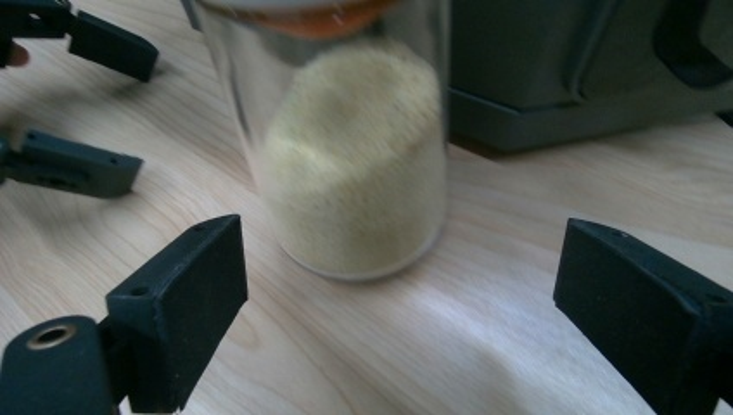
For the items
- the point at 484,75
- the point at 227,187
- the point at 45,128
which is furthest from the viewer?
the point at 45,128

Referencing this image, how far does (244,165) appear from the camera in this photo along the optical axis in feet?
0.504

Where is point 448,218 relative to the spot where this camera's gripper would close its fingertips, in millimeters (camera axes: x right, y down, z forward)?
(17, -3, 7)

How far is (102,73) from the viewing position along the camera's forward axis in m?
0.205

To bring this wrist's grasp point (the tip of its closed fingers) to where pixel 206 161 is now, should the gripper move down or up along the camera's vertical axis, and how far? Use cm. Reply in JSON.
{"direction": "up", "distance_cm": 2.5}

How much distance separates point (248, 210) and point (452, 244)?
74mm

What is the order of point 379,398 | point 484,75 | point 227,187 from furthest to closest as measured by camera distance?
point 227,187
point 484,75
point 379,398

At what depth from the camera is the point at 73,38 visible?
172mm

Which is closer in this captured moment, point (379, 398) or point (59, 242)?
point (379, 398)

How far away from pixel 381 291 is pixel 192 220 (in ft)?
0.248

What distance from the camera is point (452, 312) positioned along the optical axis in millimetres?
102

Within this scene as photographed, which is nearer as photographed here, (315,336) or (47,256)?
(315,336)

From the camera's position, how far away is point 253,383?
0.319ft

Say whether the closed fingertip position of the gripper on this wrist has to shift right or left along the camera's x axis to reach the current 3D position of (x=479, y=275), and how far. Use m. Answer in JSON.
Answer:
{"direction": "right", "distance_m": 0.024}

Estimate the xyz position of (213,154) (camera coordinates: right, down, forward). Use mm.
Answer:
(-64, -22, 158)

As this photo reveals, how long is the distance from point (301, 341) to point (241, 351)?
0.017 metres

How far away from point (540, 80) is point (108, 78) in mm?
214

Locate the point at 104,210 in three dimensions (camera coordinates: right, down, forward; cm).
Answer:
(-10.0, 0.1, 14.3)

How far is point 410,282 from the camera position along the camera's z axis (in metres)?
0.109

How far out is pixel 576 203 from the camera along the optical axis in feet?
0.378

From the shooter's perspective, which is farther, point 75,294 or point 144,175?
point 144,175

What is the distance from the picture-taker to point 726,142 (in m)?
0.120

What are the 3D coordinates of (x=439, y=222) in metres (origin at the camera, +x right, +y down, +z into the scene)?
(0.022, 0.004, 0.110)

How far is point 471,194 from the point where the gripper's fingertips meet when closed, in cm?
3.0

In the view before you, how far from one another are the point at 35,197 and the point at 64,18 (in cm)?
8.2

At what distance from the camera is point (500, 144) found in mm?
129

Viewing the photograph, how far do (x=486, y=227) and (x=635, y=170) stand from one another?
51 millimetres
